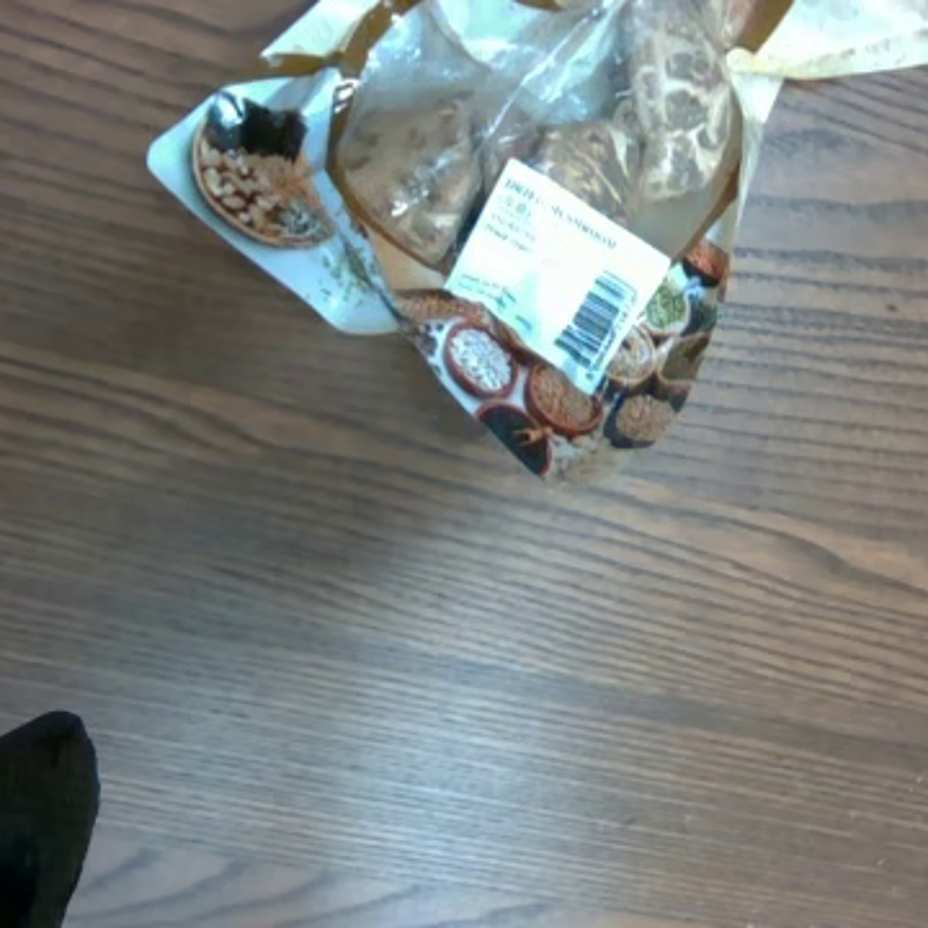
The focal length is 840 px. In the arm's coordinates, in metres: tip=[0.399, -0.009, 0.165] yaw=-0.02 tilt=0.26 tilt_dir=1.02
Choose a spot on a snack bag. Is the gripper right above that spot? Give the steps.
Snack bag: at (473, 168)
Where the gripper would land: (447, 444)
Offset right in the image ≈ 0.004 m
Offset up in the image ≈ 0.077 m
Image right, in the arm's axes = (cos(yaw), sin(yaw)) = (cos(-0.02), sin(-0.02)) = (1.000, -0.020)
Image up, in the arm's axes = (-sin(yaw), cos(yaw)) = (0.020, 1.000)
Move = offset right × image right + offset up × image up = 0.004 × (1.000, -0.020) + 0.077 × (0.020, 1.000) = (0.006, 0.077) m
Goal = tip + move = (0.399, -0.009) + (0.006, 0.077) = (0.405, 0.068) m
Distance to move = √(0.006² + 0.077²) = 0.077 m
Lined up (within 0.02 m)? 0.077 ≥ 0.02, so no
